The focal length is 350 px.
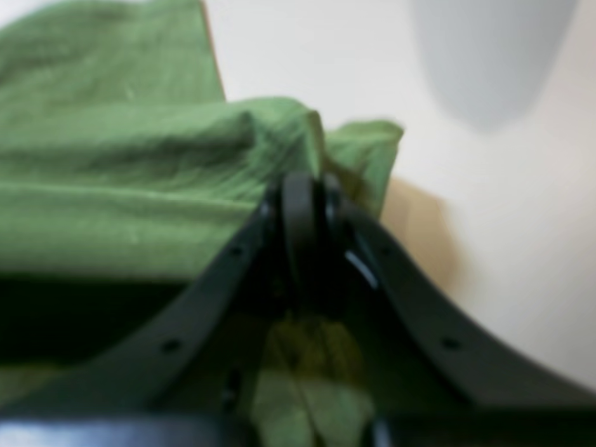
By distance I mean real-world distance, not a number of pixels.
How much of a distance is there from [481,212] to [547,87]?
0.10 m

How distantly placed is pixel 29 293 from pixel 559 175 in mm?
271

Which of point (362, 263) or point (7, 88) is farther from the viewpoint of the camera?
point (7, 88)

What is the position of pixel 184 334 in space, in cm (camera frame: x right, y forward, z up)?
(-2.0, 6.1, -1.9)

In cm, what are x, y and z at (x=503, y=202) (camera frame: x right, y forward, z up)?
(11.1, 18.2, 1.1)

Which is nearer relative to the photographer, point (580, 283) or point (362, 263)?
point (362, 263)

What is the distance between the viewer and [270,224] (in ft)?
0.31

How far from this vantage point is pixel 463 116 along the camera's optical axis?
0.20 meters

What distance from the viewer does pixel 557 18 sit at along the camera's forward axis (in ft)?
0.74

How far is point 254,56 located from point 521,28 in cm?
17.5

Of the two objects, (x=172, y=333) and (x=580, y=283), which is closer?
(x=172, y=333)

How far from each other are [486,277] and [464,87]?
0.12 m

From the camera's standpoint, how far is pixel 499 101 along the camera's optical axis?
203 mm

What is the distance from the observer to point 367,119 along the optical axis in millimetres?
197

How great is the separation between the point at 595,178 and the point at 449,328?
0.20m

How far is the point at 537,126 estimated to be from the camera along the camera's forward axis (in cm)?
19.7

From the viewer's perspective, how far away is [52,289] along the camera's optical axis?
0.15 metres

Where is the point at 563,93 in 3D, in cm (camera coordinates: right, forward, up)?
(16.3, 20.5, 8.0)

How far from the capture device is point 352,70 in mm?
209

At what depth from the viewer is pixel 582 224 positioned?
178 mm

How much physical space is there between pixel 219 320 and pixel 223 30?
20.7 cm
